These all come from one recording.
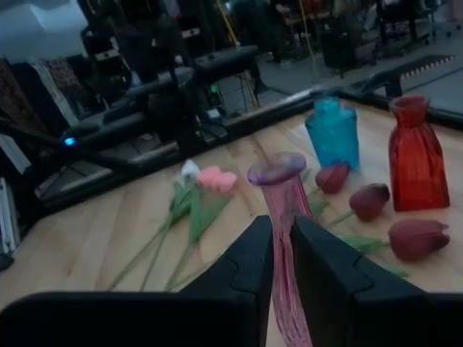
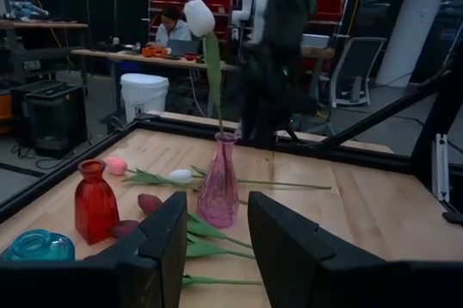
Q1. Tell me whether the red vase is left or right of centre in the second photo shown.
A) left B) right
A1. A

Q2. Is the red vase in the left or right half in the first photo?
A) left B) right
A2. B

